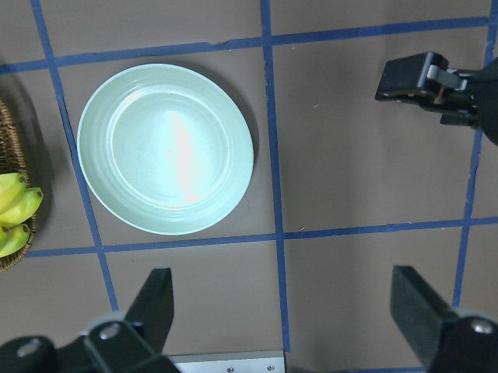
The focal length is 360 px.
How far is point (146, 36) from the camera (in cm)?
38.9
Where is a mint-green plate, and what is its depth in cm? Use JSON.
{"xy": [165, 144], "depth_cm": 42.3}
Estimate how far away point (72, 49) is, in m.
0.394
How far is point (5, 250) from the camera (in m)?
0.401
